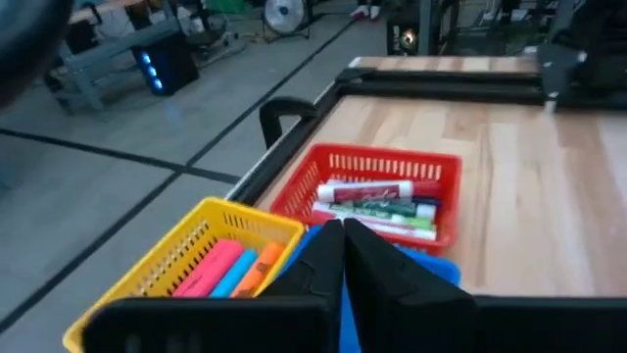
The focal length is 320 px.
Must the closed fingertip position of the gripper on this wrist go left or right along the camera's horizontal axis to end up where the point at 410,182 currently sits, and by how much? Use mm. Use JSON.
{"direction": "right", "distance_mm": 84}

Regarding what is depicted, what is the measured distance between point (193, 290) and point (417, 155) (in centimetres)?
23.9

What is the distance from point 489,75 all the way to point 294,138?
0.329 meters

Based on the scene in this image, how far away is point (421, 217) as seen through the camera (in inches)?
11.75

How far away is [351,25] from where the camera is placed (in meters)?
4.037

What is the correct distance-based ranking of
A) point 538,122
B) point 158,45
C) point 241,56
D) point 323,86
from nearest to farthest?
1. point 538,122
2. point 323,86
3. point 158,45
4. point 241,56

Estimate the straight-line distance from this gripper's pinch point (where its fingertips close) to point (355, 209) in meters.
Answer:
0.208

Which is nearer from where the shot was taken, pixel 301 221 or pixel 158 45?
pixel 301 221

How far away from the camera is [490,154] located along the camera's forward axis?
0.382m

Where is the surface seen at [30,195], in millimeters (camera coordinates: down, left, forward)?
(106, 1876, 2068)

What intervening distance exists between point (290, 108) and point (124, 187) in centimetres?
187.9

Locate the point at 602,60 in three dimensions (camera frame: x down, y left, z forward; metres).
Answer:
(-0.149, -0.358, 0.393)

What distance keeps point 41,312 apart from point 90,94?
2119 millimetres

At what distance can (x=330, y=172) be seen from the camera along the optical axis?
362mm

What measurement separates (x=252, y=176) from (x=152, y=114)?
284.6cm

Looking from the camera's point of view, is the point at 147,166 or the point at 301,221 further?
the point at 147,166

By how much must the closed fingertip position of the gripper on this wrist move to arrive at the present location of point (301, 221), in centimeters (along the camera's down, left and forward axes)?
(1.7, 2.3, 16.7)

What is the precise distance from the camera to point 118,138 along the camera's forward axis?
2541 mm

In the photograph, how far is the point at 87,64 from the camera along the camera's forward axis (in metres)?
2.655

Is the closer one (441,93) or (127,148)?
(441,93)

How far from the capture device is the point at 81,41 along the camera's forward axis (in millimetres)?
2766

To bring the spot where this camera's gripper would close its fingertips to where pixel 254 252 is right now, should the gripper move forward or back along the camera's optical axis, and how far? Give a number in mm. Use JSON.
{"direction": "forward", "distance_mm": 183}

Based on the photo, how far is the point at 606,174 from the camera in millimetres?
326

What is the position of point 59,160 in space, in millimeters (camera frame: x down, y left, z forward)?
(-146, 1952, 2390)

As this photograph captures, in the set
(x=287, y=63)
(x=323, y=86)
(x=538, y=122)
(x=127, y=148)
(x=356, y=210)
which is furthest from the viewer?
(x=287, y=63)

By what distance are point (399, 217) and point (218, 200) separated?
0.562ft

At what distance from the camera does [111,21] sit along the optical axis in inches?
125.67
